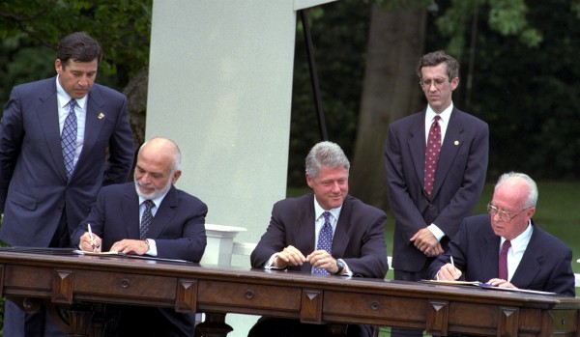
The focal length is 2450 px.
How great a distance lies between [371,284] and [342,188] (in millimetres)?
1933

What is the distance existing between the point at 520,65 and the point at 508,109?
114 centimetres

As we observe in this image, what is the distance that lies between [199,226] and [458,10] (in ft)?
114

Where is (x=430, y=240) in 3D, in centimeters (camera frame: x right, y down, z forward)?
(78, 40, 1370)

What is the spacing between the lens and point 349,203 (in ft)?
41.9

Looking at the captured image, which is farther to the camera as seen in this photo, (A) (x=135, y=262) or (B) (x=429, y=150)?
(B) (x=429, y=150)

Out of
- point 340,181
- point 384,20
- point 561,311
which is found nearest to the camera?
point 561,311

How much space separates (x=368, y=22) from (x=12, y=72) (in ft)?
22.2

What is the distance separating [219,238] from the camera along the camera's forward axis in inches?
621

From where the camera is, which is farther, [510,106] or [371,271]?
[510,106]

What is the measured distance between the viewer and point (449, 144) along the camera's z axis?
14164 millimetres

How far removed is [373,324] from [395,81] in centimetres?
3378

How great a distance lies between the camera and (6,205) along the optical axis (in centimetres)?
1367

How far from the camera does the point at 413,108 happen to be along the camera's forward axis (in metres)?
43.3

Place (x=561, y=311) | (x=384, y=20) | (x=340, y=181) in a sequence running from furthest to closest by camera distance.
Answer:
1. (x=384, y=20)
2. (x=340, y=181)
3. (x=561, y=311)

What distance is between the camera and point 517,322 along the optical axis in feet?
32.9

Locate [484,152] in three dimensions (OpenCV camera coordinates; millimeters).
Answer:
(1133, -96, 14281)

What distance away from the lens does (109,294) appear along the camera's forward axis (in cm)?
1123

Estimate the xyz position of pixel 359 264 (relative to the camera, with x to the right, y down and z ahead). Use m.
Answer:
(0.34, 0.48, 12.20)

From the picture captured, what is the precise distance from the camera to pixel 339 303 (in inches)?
422

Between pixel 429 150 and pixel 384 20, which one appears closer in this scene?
pixel 429 150

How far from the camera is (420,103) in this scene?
43437 mm

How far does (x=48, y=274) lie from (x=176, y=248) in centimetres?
129
